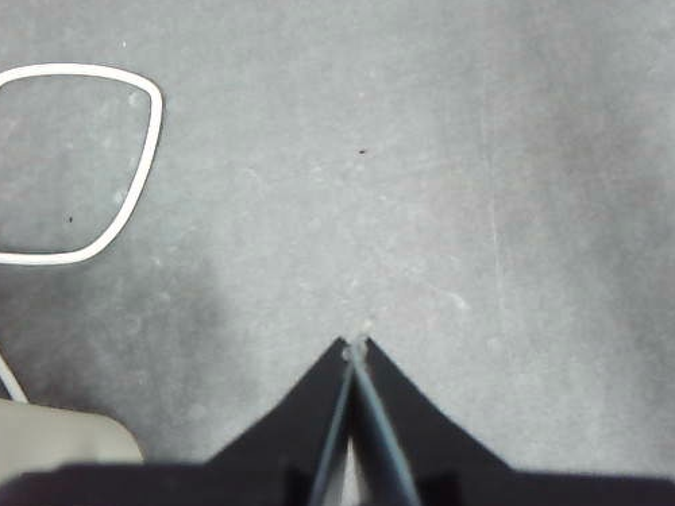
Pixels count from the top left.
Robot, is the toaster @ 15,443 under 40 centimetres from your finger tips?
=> yes
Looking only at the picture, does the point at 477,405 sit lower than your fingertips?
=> yes
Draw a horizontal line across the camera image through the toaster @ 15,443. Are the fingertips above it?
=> yes
